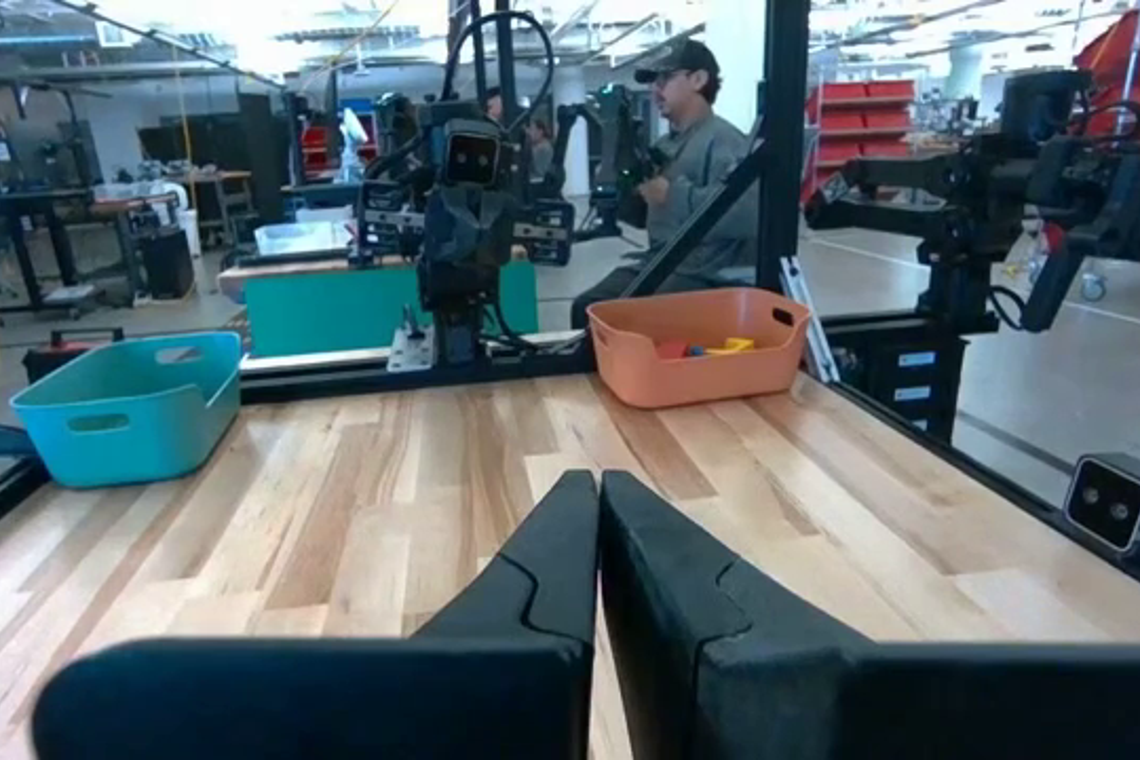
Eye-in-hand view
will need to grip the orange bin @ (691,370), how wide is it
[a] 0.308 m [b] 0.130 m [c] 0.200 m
c

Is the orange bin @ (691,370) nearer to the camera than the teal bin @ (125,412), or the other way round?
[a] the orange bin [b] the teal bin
b

